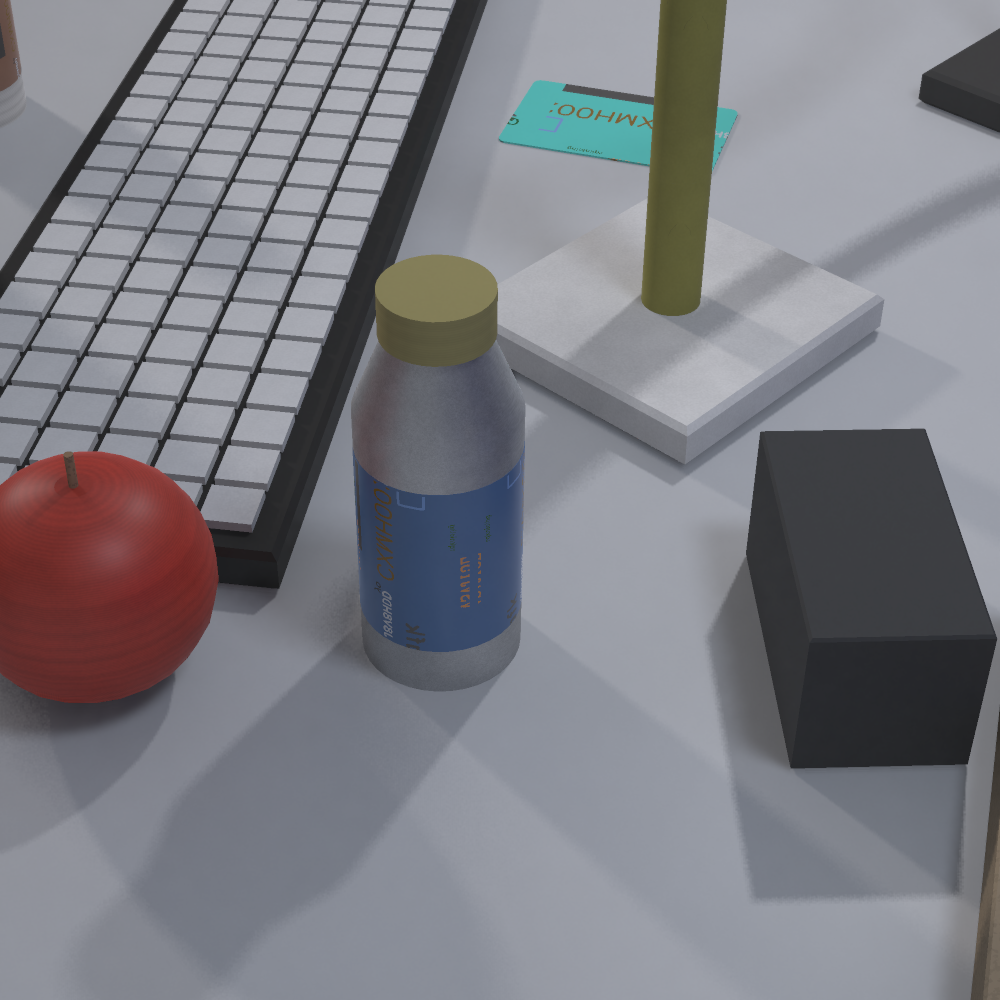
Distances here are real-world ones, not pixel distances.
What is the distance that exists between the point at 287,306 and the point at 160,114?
14.2cm

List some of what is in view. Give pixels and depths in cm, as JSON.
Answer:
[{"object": "box", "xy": [866, 600], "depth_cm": 49.0}, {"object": "card", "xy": [593, 123], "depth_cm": 77.6}]

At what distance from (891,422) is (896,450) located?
0.090 meters

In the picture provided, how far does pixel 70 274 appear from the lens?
2.178 ft

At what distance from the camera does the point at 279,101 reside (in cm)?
75.4

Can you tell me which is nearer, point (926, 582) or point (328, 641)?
point (926, 582)

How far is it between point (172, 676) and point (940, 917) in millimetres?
213

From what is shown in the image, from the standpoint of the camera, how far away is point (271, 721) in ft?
1.709

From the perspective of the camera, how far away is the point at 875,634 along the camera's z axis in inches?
18.93

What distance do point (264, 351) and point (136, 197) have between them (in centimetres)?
10.6

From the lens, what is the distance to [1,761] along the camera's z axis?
509 mm

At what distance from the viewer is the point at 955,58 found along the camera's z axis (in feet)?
2.598

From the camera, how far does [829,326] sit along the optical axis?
64.2cm

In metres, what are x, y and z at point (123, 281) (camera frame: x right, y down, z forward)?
(-0.128, -0.074, 0.661)

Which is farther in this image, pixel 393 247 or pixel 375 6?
pixel 375 6

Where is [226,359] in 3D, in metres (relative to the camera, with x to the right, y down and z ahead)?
(-0.087, -0.045, 0.621)

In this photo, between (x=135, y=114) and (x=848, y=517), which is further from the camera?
(x=135, y=114)

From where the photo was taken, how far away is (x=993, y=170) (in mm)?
752
